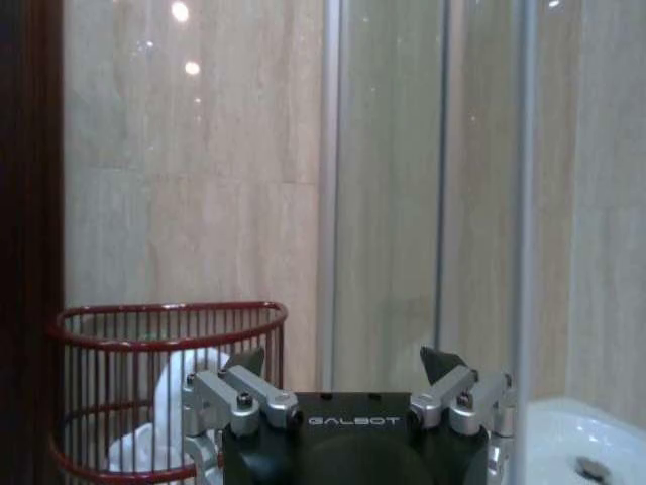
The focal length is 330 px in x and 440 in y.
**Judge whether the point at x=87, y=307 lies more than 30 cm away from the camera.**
yep

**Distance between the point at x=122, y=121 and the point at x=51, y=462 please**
48.7 cm

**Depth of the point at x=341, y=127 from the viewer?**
72.5 cm

